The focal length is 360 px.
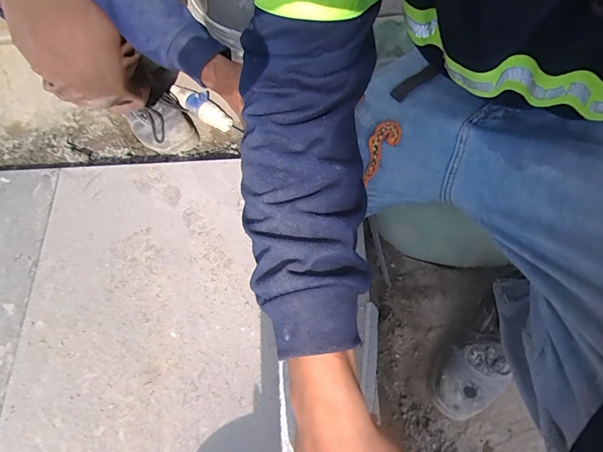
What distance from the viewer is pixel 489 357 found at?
58.4cm

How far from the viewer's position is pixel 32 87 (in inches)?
35.18

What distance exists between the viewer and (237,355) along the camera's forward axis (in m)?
0.585

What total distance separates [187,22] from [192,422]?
568mm

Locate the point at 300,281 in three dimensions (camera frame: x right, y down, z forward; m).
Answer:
(-0.001, 0.034, 0.221)

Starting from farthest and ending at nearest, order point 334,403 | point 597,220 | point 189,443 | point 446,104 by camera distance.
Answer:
point 189,443, point 446,104, point 597,220, point 334,403

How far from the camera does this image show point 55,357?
59.6 centimetres

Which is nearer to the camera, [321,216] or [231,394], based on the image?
[321,216]

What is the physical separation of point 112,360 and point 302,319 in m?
0.508

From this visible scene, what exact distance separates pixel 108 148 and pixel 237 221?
399 millimetres

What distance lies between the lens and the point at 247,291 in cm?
61.9

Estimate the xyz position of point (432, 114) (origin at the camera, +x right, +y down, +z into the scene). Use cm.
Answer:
(15.1, -12.8, 41.8)

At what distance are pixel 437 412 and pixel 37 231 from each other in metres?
0.795

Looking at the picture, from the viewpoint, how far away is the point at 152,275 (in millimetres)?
639

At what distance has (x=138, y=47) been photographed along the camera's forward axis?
48.0 centimetres

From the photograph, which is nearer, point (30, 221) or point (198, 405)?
point (198, 405)

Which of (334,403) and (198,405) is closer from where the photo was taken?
(334,403)

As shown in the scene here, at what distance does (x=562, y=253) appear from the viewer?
312 millimetres

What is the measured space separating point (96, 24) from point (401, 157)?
40.6 cm

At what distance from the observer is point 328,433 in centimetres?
21.1

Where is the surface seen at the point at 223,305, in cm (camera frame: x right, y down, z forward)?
(-13.2, 13.5, 61.4)

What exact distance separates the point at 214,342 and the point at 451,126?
1.549ft

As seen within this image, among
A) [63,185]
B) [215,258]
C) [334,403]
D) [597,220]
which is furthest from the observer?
[63,185]
